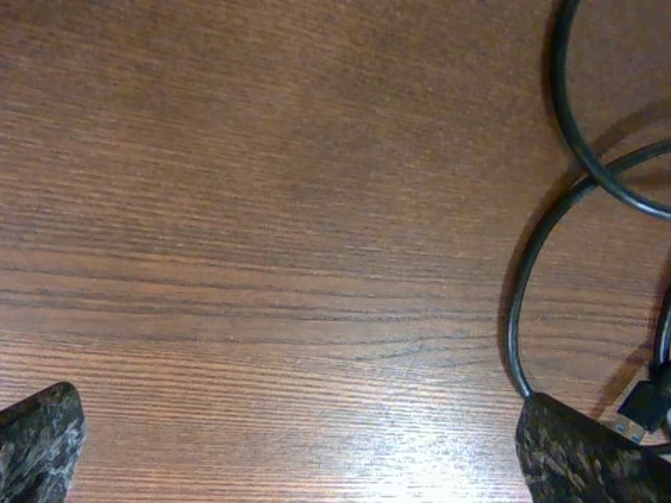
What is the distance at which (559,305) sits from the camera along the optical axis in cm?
20.8

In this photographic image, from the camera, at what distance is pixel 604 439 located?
0.076 metres

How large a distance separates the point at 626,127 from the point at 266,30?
15.8 centimetres

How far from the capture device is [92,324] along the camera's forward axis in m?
0.154

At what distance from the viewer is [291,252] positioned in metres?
0.170

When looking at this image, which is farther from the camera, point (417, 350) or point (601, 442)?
point (417, 350)

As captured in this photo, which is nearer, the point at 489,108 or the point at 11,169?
the point at 11,169

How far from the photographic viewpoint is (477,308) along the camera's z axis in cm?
19.6

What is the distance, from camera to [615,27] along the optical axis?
0.191 meters

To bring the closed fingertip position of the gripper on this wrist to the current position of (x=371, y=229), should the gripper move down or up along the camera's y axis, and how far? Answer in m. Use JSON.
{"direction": "up", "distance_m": 0.042}

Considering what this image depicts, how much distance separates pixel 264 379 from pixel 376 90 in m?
0.118

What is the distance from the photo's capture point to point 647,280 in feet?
0.718

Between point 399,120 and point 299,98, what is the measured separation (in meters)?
0.039

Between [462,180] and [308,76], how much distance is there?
0.239 feet

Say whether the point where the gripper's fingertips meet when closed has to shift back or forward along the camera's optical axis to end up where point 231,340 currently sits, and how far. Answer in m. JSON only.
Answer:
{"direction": "forward", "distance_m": 0.074}

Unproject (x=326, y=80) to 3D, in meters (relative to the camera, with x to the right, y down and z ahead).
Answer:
(-0.004, -0.061, 0.163)

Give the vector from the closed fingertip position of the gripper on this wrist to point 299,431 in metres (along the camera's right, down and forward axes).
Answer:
(-0.008, 0.039, 0.088)

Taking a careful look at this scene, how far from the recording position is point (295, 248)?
0.558 feet

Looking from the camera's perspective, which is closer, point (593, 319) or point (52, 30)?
point (52, 30)

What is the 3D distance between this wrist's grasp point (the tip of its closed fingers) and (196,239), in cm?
8.6

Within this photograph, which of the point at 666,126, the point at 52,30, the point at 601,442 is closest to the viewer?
the point at 601,442

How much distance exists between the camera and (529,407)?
9.7 cm

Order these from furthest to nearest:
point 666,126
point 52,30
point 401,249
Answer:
point 666,126 → point 401,249 → point 52,30

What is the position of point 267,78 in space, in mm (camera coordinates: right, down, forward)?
(-24, -60, 157)

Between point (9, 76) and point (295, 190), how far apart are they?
0.323 feet

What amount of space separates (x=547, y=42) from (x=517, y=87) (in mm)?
21

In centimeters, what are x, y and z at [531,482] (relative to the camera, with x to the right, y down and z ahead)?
(4.0, 4.7, 9.3)
